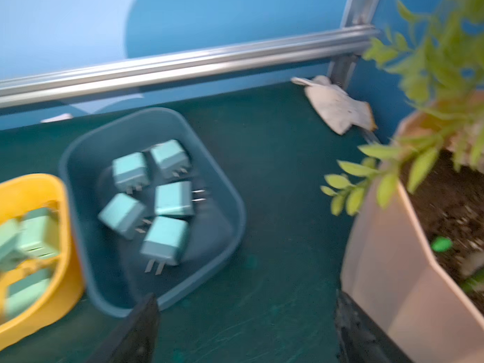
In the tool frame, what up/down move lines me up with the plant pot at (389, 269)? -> down 4.2 centimeters
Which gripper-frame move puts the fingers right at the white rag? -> right 16.8 centimeters, then up 0.7 centimeters, then forward 38.6 centimeters
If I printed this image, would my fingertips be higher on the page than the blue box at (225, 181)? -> no
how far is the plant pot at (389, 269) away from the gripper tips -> 12.7 centimeters
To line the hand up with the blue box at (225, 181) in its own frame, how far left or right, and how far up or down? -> left 2.4 centimeters, then down 4.2 centimeters
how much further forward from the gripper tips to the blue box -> 18.9 centimeters
